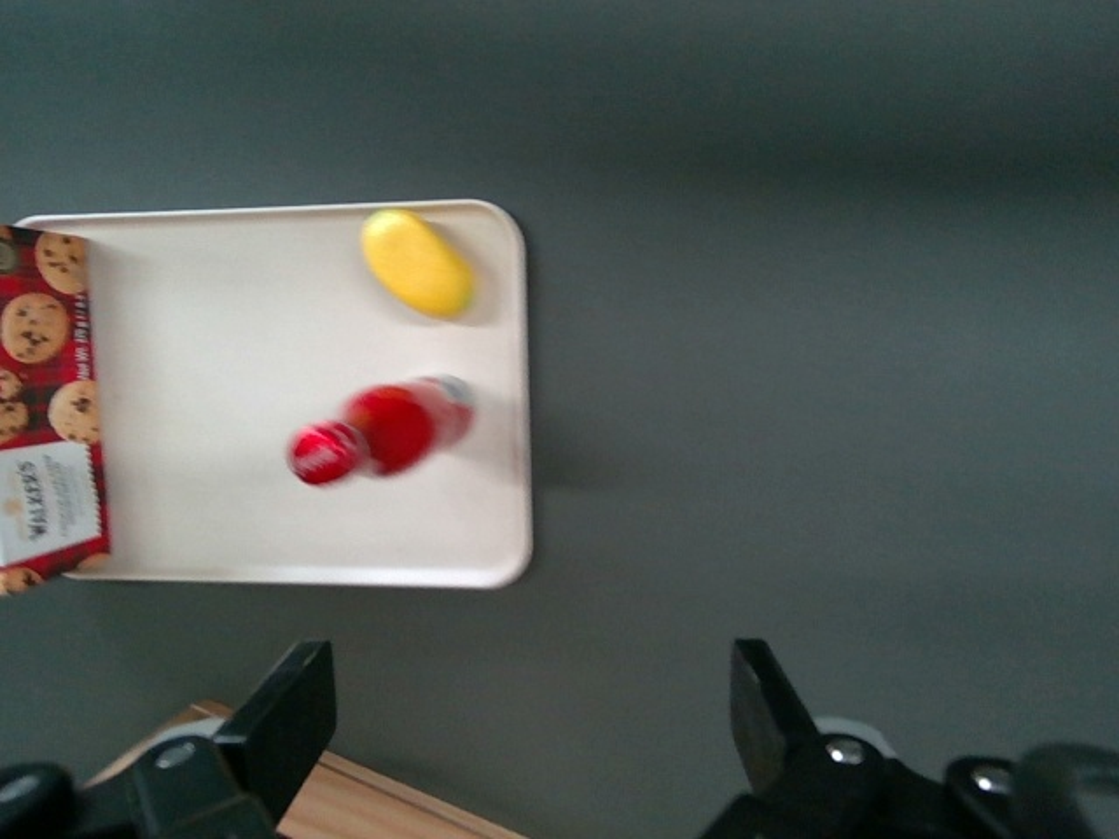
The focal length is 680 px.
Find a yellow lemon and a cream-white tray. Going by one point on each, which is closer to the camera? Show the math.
Yellow lemon: pixel (410, 257), depth ≈ 41.7 cm
Cream-white tray: pixel (242, 322), depth ≈ 47.9 cm
Compare the depths: 41.7 < 47.9
Answer: yellow lemon
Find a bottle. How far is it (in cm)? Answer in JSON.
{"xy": [390, 427], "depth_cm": 33.2}
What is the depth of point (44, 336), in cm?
45.4
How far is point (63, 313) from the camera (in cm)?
46.7
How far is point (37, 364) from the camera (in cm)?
44.9
